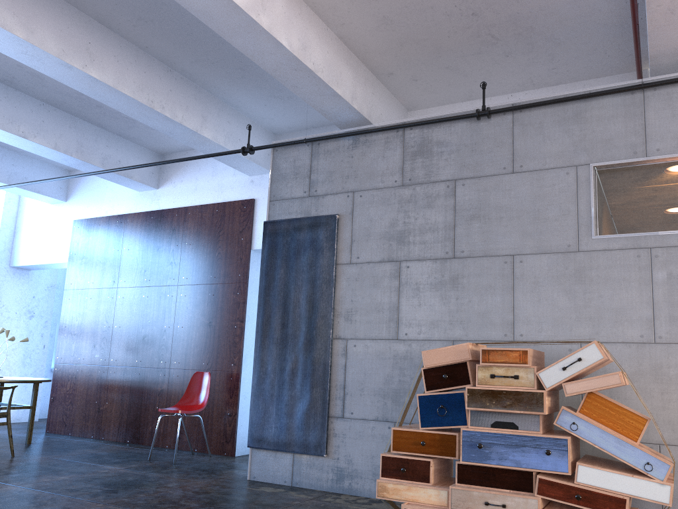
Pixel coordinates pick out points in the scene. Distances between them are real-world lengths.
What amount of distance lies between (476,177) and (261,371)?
269cm

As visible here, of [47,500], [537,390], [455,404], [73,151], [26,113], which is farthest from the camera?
[73,151]

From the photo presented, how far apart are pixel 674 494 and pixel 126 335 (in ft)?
22.1

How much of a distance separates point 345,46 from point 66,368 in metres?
6.23

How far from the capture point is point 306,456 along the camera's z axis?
530 cm

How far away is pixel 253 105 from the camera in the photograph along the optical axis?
6665 mm

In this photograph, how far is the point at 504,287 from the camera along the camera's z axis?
4.75 meters

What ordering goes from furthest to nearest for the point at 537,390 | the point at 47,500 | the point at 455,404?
the point at 47,500 → the point at 455,404 → the point at 537,390

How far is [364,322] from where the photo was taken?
527cm

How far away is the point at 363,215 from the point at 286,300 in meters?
1.11

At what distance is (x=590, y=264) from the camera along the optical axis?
448cm

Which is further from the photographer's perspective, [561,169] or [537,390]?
[561,169]

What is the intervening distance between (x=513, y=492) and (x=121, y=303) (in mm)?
6270

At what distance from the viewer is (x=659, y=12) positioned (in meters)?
3.88

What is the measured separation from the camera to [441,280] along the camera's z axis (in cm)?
501

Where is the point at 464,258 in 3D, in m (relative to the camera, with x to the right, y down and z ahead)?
(0.85, -0.07, 4.95)

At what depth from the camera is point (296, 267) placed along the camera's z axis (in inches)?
223

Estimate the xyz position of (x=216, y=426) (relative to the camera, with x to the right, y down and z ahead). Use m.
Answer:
(-1.77, 1.92, 7.07)

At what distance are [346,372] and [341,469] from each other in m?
0.84

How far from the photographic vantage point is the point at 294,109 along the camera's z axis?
6.72 metres

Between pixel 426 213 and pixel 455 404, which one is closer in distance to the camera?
pixel 455 404

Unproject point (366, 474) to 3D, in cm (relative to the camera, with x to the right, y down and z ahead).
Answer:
(2, 177, 501)

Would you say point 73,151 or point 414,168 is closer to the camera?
point 414,168
